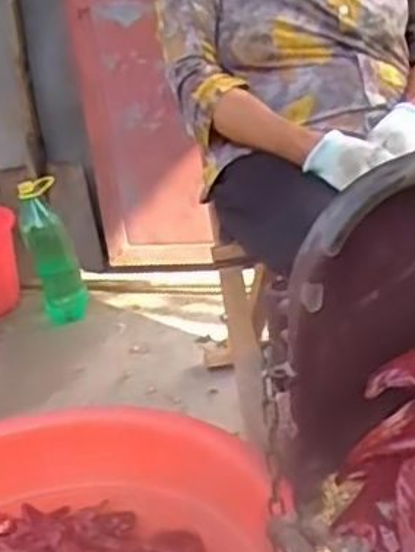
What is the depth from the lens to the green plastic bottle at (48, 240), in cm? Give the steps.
Edges: (30, 180), (71, 322)
Actual size across the line of sight: about 31.5 cm
Size in the image = sqrt((71 - 30)^2 + (322 - 180)^2) = 148 px
Focal length: about 810 px
Distance from the camera = focal length * actual size / size in the image = 810 * 31.5 / 148 = 172.4 cm
